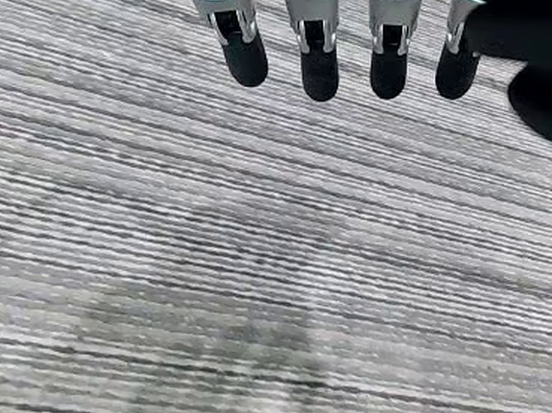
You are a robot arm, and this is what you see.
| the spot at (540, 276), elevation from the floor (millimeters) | 0 |
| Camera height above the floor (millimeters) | 285 |
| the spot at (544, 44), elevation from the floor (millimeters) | 252 |
